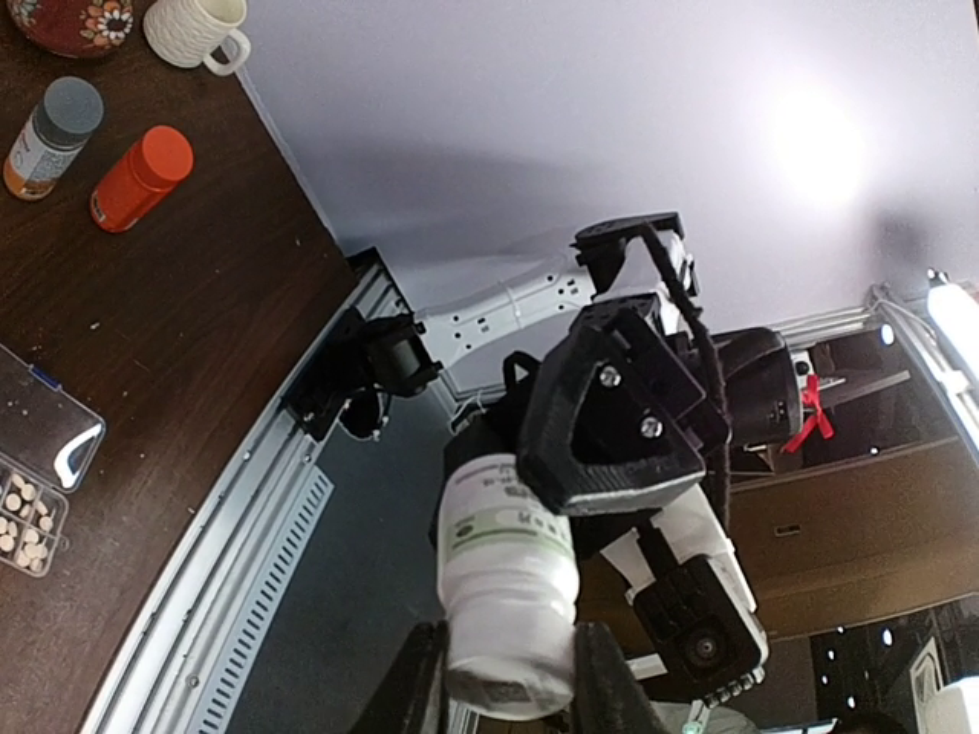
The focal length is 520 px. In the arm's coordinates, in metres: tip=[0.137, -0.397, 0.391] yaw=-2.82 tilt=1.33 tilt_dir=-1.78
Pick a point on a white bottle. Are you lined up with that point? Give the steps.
White bottle: pixel (508, 569)
Going straight down, the gripper lands at: (27, 581)
Offset right in the image ≈ -0.010 m, ignoring height (the point only appears right of the landing spot because of the viewpoint)
Offset up in the image ≈ 0.015 m
Image right, in the arm's axes = (cos(yaw), sin(yaw)) = (cos(-2.82), sin(-2.82)) = (-0.949, -0.316)
Image up, in the arm's axes = (-sin(yaw), cos(yaw)) = (0.316, -0.949)
Move = offset right * image right + offset up * image up = -0.010 * (-0.949, -0.316) + 0.015 * (0.316, -0.949) = (0.014, -0.011) m
New position = tip + move = (0.137, -0.397) + (0.014, -0.011) = (0.151, -0.408) m
Distance to move = sqrt(0.014^2 + (-0.011)^2) = 0.018 m
Lined up (within 0.02 m)? 0.018 < 0.02, so yes
